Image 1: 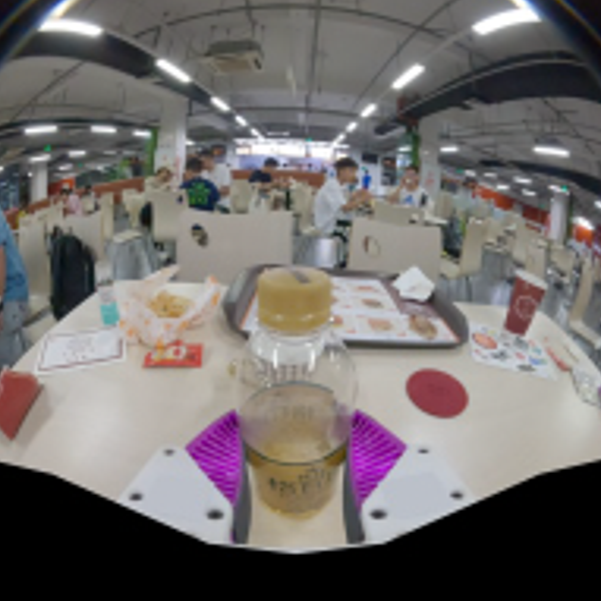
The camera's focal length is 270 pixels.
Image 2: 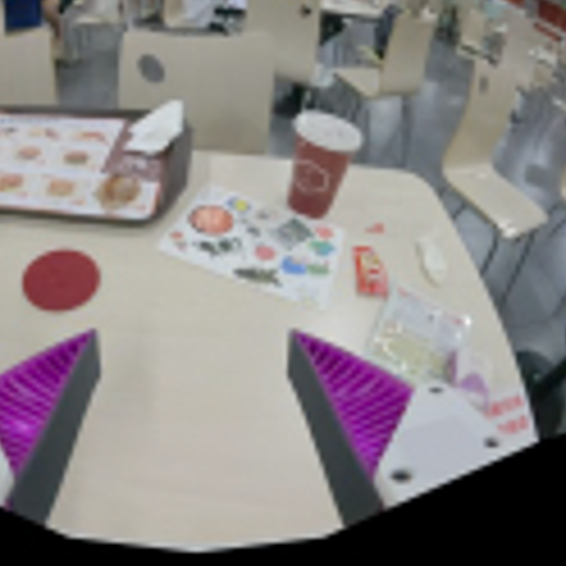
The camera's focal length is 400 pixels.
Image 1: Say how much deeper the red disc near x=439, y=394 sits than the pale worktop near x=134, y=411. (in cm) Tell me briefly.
Just about 6.2 centimeters.

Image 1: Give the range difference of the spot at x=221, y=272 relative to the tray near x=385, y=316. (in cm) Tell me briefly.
It's 30.6 centimeters farther away.

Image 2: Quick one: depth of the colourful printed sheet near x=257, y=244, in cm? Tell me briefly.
I'd estimate 49.6 centimeters.

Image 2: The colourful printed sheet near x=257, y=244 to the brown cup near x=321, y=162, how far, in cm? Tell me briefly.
12.9 centimeters

